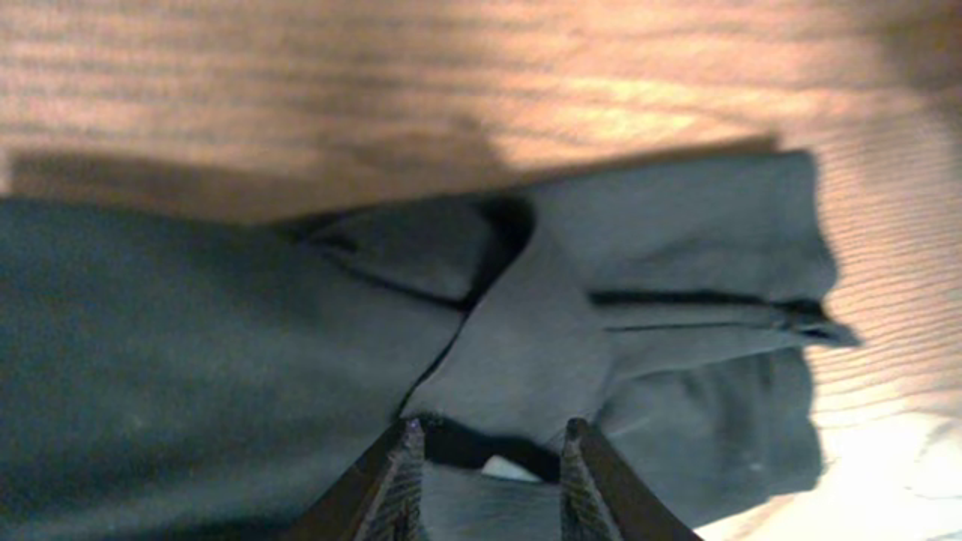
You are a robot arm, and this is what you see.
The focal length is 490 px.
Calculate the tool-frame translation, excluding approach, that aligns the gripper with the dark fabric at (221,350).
The gripper should go 4.0in left and 1.5in down.

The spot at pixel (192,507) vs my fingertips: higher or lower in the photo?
The spot at pixel (192,507) is lower in the photo.

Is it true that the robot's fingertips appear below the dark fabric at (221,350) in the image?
Yes.

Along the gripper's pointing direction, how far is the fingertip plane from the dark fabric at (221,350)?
3.3in more.

